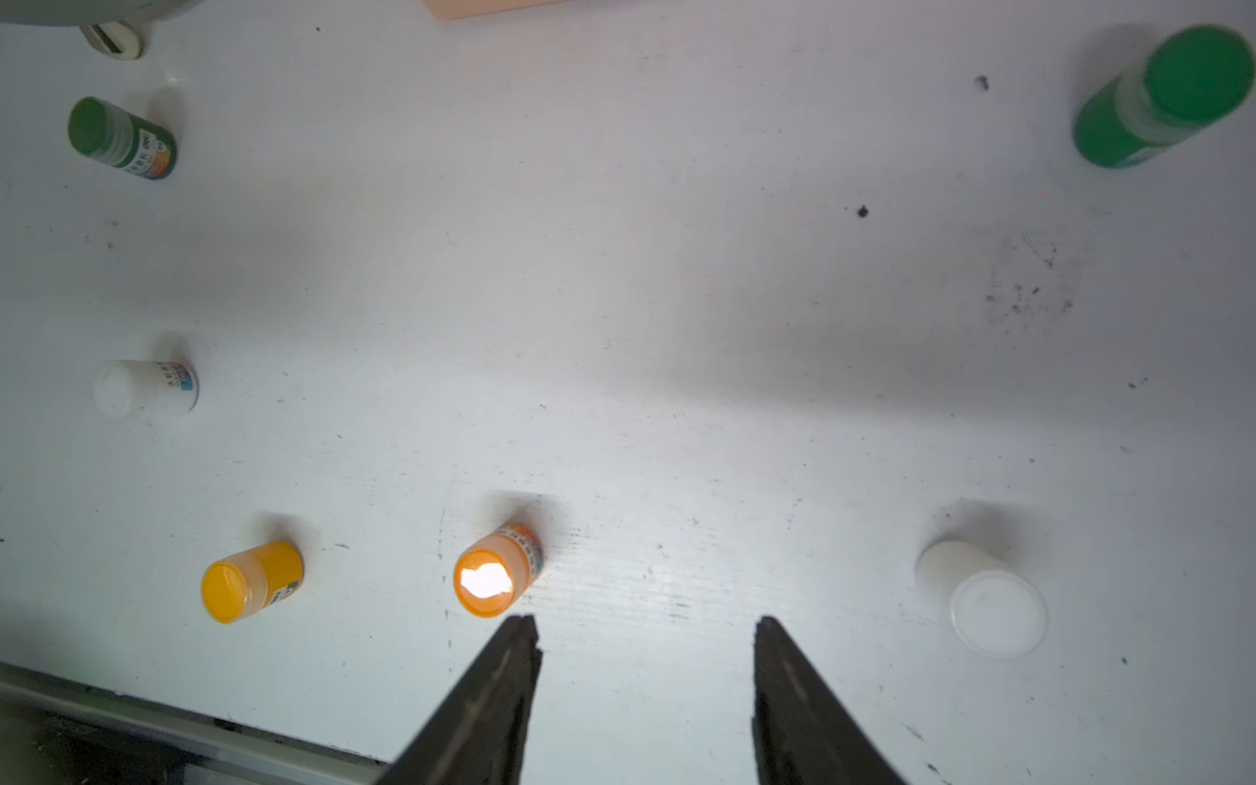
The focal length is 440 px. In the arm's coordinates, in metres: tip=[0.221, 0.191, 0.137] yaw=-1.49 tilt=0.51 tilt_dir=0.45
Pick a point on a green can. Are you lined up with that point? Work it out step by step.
Green can: at (115, 137)
Going straight down, the gripper lands at: (686, 498)
Offset right in the image ≈ -0.339 m
Offset up in the image ≈ 0.192 m
Image right, in the arm's axes = (cos(yaw), sin(yaw)) = (cos(-1.49), sin(-1.49)) = (0.081, -0.997)
Image up, in the arm's axes = (-sin(yaw), cos(yaw)) = (0.997, 0.081)
Move = offset right × image right + offset up × image up = -0.339 × (0.081, -0.997) + 0.192 × (0.997, 0.081) = (0.164, 0.354) m
Target = tip + move = (0.221, 0.191) + (0.164, 0.354) = (0.385, 0.545) m
Length of the move = √(0.164² + 0.354²) = 0.390 m
Lined up (within 0.02 m)? 0.390 ≥ 0.02, so no
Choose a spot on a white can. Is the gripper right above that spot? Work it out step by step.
White can: at (137, 388)
Going straight down, the gripper lands at: (686, 498)
Offset right in the image ≈ -0.320 m
Offset up in the image ≈ 0.052 m
Image right, in the arm's axes = (cos(yaw), sin(yaw)) = (cos(-1.49), sin(-1.49)) = (0.081, -0.997)
Image up, in the arm's axes = (-sin(yaw), cos(yaw)) = (0.997, 0.081)
Move = offset right × image right + offset up × image up = -0.320 × (0.081, -0.997) + 0.052 × (0.997, 0.081) = (0.026, 0.323) m
Target = tip + move = (0.221, 0.191) + (0.026, 0.323) = (0.247, 0.514) m
Length of the move = √(0.026² + 0.323²) = 0.324 m
Lined up (within 0.02 m)? 0.324 ≥ 0.02, so no
